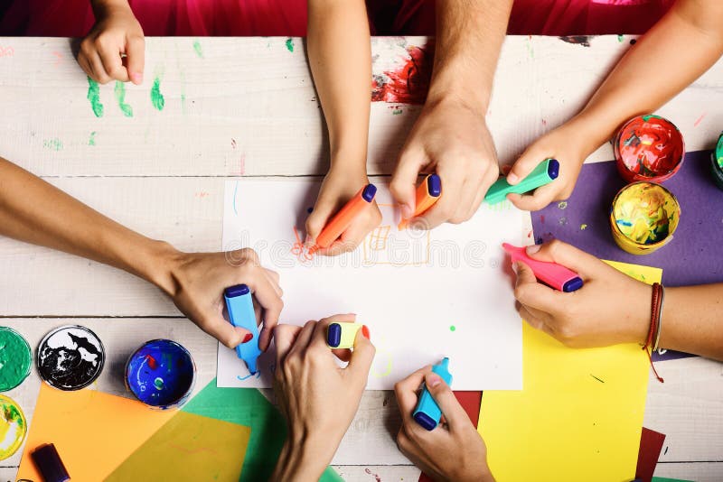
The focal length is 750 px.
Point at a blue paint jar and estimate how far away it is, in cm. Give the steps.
Pixel: (161, 374)
Opposite edges: (131, 355), (190, 393)
Span in the image = √((190 − 131)² + (393 − 355)²) = 70 px
Actual span ≈ 6.8 cm
Depth = focal length × actual span / span in the image = 750 × 6.8 / 70 = 72.9 cm
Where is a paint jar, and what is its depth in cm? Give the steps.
Pixel: (643, 217)
Opposite edges: (624, 250), (661, 186)
Span in the image = √((661 − 624)² + (250 − 186)²) = 74 px
Actual span ≈ 7.3 cm
Depth = focal length × actual span / span in the image = 750 × 7.3 / 74 = 74.0 cm
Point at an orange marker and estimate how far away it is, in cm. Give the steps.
Pixel: (346, 216)
Opposite edges: (317, 246), (374, 186)
Span in the image = √((374 − 317)² + (246 − 186)²) = 83 px
Actual span ≈ 7.6 cm
Depth = focal length × actual span / span in the image = 750 × 7.6 / 83 = 68.7 cm
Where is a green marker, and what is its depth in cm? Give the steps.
Pixel: (526, 183)
Opposite edges: (484, 199), (558, 167)
Span in the image = √((558 − 484)² + (199 − 167)²) = 81 px
Actual span ≈ 7.6 cm
Depth = focal length × actual span / span in the image = 750 × 7.6 / 81 = 70.4 cm
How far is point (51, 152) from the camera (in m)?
0.760
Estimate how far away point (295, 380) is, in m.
0.691
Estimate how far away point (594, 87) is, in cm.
76.6
